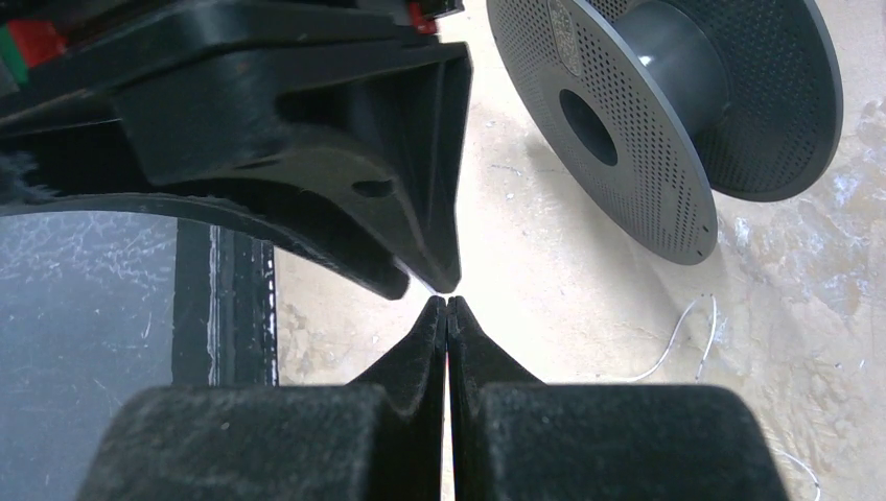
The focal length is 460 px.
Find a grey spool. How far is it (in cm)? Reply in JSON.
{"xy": [681, 93], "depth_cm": 23.3}
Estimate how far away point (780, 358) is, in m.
0.30
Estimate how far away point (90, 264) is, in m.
0.49
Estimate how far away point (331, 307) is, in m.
0.40
